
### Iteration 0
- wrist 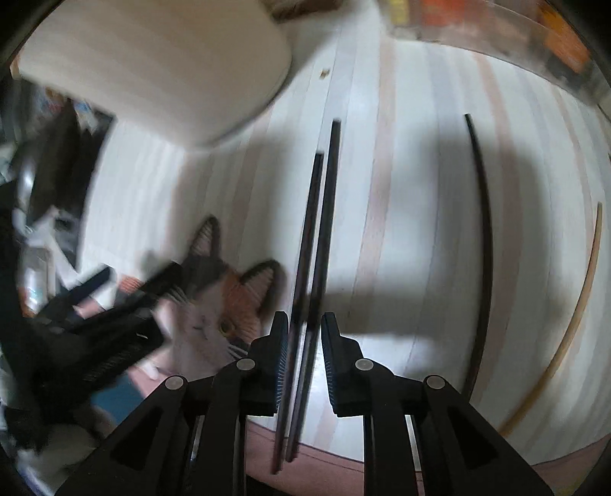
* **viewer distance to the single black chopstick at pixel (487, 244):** 11.4 centimetres
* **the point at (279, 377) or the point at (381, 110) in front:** the point at (279, 377)
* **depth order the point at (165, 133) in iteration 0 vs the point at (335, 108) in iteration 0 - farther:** the point at (165, 133) in iteration 0
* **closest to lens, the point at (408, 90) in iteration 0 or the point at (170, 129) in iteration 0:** the point at (408, 90) in iteration 0

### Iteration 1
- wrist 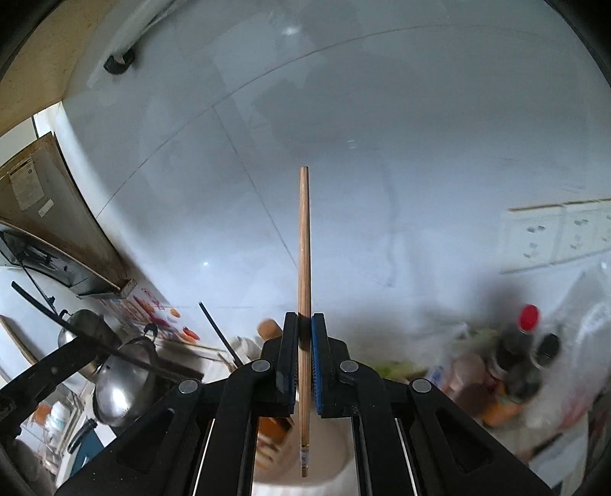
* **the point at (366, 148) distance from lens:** 17.9 centimetres
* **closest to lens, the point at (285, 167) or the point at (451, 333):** the point at (285, 167)
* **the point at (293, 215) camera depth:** 24.4 centimetres
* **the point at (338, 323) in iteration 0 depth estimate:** 14.6 centimetres
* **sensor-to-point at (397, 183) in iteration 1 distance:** 19.0 centimetres
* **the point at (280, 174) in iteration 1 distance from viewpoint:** 21.8 centimetres
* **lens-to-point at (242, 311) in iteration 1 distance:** 40.1 centimetres
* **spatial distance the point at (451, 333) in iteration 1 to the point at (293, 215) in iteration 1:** 27.3 centimetres
